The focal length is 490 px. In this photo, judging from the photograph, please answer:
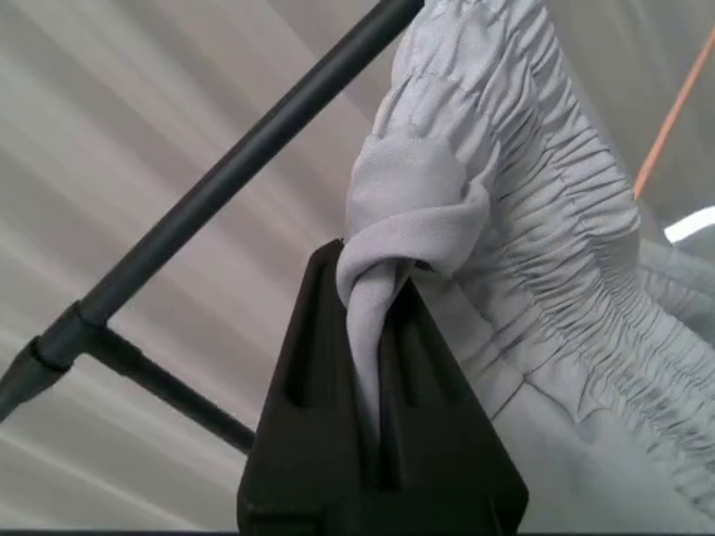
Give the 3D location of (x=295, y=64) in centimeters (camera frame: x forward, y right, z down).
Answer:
(88.7, -11.6, -37.4)

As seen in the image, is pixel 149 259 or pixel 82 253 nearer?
pixel 149 259

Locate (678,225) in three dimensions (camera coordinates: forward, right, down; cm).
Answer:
(136.5, 84.1, -11.2)

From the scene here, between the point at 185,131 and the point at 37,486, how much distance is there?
856 millimetres

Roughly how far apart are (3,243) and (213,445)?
0.64 m

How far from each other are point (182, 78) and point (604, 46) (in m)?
0.90

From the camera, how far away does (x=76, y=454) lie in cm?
101.6

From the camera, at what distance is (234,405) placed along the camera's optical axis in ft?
3.63

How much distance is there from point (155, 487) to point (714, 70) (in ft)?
5.41

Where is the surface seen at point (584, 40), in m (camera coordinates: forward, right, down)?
(1.090, 0.482, -0.487)

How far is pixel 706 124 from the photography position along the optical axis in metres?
1.26

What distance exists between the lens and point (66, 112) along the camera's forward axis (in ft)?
2.57

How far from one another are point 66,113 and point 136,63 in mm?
149

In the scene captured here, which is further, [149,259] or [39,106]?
[39,106]

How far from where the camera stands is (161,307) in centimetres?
96.6

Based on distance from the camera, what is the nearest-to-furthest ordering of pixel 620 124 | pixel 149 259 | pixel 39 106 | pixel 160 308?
1. pixel 149 259
2. pixel 39 106
3. pixel 160 308
4. pixel 620 124

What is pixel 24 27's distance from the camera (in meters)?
0.72

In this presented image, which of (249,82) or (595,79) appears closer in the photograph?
(249,82)

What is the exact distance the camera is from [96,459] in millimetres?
1039

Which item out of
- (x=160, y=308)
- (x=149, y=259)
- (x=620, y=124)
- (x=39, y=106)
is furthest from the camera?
(x=620, y=124)

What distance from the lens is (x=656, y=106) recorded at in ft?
3.96

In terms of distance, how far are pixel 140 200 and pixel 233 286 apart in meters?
0.26

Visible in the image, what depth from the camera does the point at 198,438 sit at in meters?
1.11
